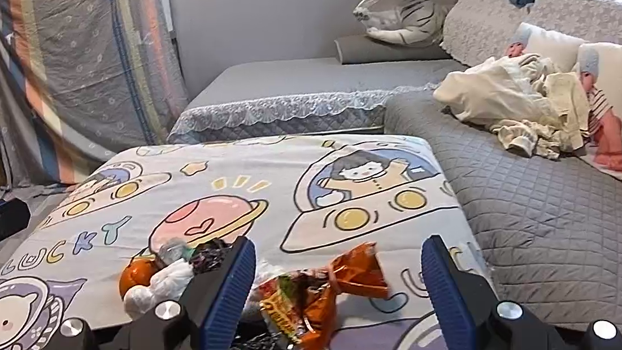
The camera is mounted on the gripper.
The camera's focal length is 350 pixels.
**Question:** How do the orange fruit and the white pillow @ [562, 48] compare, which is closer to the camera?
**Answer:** orange fruit

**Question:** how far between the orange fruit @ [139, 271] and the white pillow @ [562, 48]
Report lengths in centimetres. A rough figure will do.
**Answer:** 132

